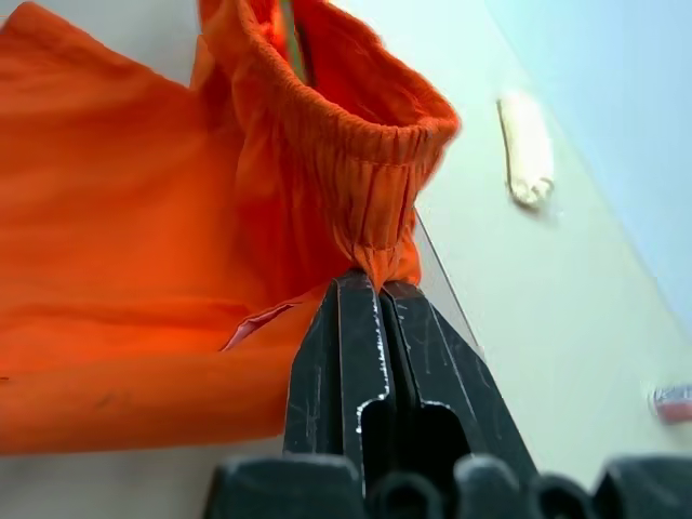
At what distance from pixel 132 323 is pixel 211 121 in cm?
13.4

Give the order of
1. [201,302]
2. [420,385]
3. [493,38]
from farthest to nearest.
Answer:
1. [493,38]
2. [201,302]
3. [420,385]

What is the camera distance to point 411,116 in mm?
102

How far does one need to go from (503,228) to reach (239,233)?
1.028 ft

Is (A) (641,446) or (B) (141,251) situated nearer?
(B) (141,251)

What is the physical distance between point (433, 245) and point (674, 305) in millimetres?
380

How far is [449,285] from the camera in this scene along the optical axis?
1.221 ft

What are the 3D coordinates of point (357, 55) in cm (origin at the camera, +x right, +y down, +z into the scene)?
(0.5, -5.7, 12.0)

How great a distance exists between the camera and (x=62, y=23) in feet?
0.790

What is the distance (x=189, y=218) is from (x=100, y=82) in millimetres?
96

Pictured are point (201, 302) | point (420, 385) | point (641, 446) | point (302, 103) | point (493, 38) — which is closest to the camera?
point (420, 385)

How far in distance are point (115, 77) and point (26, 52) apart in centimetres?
4.7

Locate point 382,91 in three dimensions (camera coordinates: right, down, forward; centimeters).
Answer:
(1.1, -4.4, 11.3)

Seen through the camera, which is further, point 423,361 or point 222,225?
point 222,225

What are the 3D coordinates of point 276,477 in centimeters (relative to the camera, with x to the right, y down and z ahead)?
(-0.7, 2.4, 4.6)

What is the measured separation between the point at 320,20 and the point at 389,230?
0.251 ft

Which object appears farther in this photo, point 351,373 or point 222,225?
point 222,225

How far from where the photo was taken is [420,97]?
10.1cm

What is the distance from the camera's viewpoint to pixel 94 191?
22.1cm

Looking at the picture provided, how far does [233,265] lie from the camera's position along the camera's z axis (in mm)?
226

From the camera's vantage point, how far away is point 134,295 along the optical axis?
203 millimetres

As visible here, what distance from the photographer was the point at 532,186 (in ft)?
1.536

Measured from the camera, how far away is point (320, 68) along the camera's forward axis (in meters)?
0.134
